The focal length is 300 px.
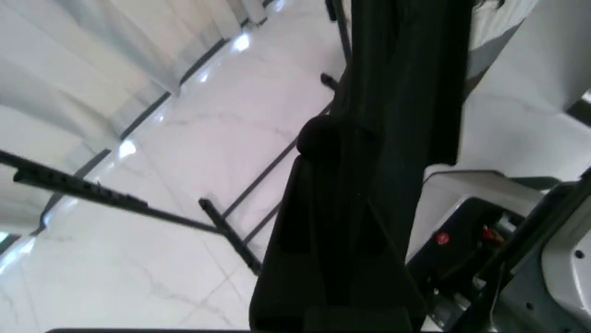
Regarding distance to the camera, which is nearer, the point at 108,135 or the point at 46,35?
the point at 46,35

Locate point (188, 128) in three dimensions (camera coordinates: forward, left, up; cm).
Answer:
(139.1, 48.9, 18.3)

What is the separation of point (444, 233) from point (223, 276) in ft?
2.48

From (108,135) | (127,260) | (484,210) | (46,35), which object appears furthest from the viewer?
(108,135)

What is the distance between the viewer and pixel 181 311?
108.1cm

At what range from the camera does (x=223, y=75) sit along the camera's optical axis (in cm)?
144.3

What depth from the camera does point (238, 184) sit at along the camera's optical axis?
1.21 metres

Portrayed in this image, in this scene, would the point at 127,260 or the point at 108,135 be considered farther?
the point at 108,135

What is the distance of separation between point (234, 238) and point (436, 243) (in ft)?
2.23

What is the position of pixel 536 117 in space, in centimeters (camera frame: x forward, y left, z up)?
(98.0, -80.2, 16.7)

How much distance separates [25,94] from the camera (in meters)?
1.11

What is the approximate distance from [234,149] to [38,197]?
98.8 cm

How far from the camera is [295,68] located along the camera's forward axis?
1.33 metres

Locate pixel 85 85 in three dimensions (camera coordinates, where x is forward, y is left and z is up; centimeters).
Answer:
(123.7, 87.1, 34.2)

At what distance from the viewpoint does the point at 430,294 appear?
2.284 feet

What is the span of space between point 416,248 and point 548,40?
0.95 m

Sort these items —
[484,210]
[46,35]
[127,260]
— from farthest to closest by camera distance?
[127,260], [46,35], [484,210]

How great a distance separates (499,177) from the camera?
0.74 m

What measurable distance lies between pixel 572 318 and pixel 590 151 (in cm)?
94.1

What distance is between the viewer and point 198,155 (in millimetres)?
1315

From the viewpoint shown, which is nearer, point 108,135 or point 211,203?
point 211,203

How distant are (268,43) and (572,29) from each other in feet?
3.85

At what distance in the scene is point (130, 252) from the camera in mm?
1239
